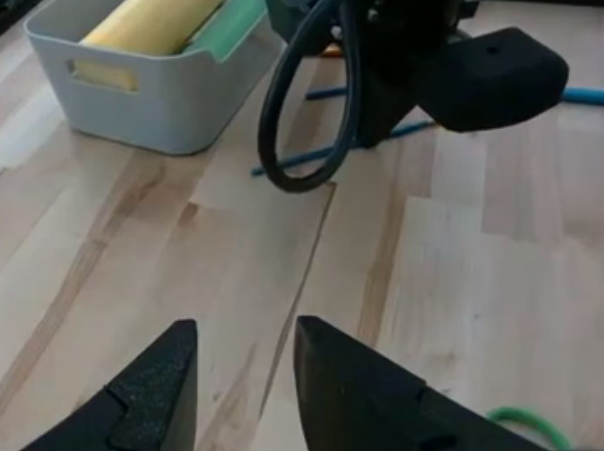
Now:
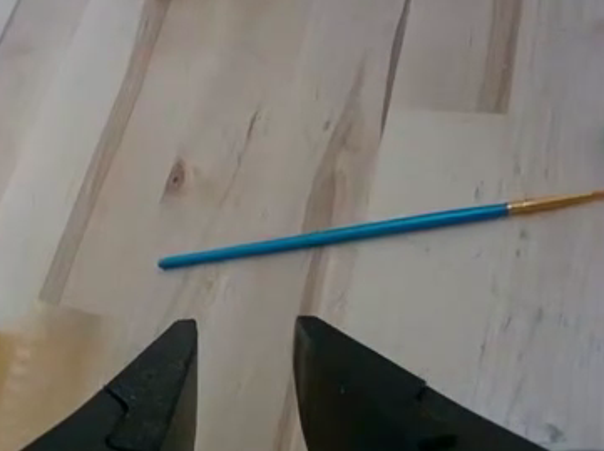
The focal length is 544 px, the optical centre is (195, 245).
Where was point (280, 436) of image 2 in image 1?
out of view
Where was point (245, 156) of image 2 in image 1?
hidden
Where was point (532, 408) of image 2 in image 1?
out of view
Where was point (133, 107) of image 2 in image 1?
[51, 337]
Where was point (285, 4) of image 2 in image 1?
[200, 275]
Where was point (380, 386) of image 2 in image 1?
on the gripper
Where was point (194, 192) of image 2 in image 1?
hidden
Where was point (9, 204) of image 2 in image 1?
out of view
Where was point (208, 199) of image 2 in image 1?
hidden
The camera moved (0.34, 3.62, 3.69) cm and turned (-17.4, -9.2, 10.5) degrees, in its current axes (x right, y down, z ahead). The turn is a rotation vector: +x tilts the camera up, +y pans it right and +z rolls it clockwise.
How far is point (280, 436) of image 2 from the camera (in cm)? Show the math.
Same point in image 1: out of view, so can't triangulate
Estimated depth ≈ 18.8 cm
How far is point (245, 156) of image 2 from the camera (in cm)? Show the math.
Same point in image 1: hidden, so can't triangulate
Estimated depth ≈ 23.7 cm
